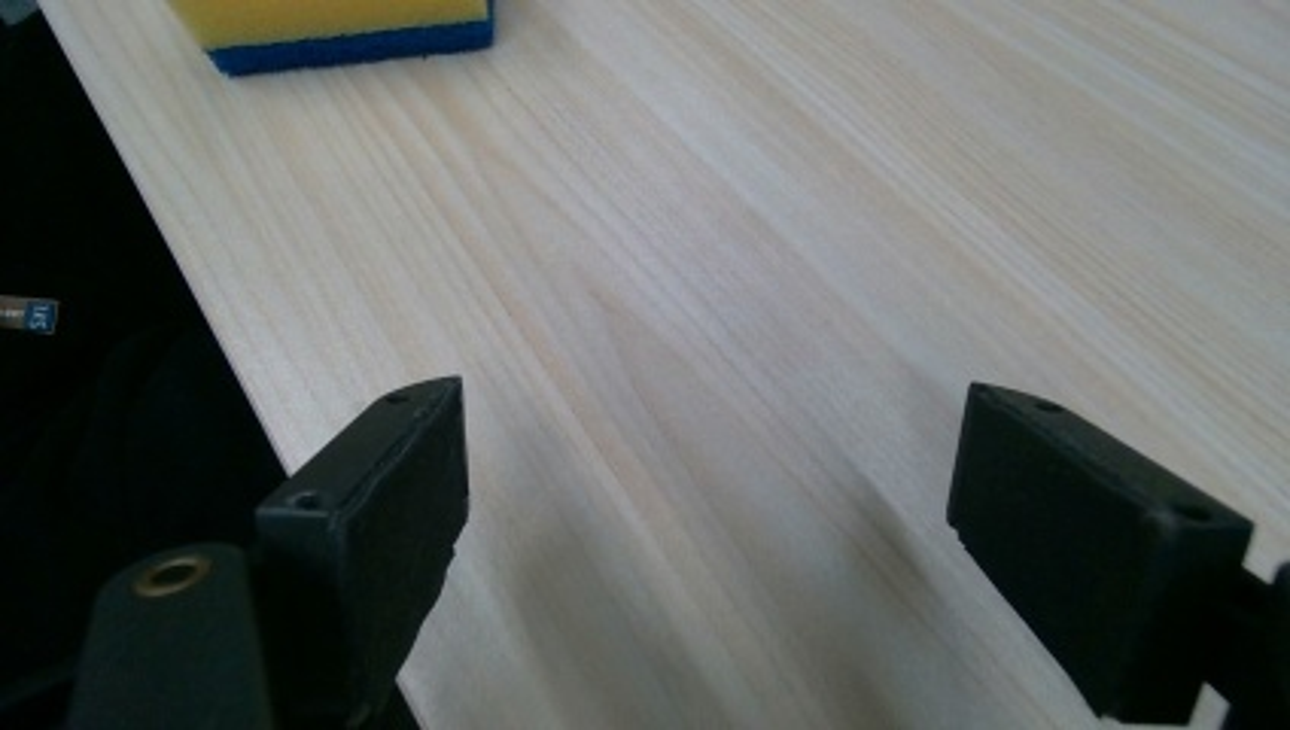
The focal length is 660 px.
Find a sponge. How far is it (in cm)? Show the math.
Pixel: (263, 38)
Opposite edges: (196, 38), (491, 38)
Apparent size = 491 - 196 = 295 px
Real size ≈ 6.8 cm
Distance from the camera = focal length * real size / apparent size = 660 * 6.8 / 295 = 15.2 cm
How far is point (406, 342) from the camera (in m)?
0.134
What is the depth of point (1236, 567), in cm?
6.0
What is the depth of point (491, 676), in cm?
10.8
